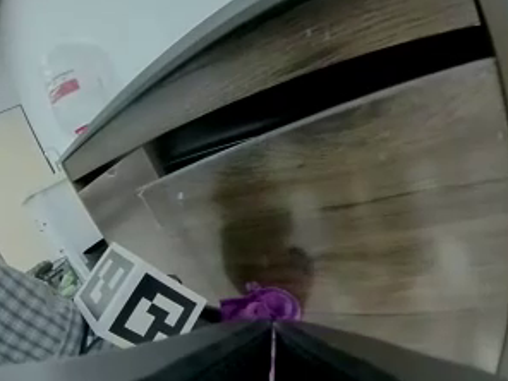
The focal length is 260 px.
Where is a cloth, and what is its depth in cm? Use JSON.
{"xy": [263, 304], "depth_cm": 26.7}
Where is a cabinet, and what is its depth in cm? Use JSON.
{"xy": [387, 184], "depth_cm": 18.3}
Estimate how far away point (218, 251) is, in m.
0.298
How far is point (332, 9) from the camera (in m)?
0.150
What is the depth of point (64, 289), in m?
1.496
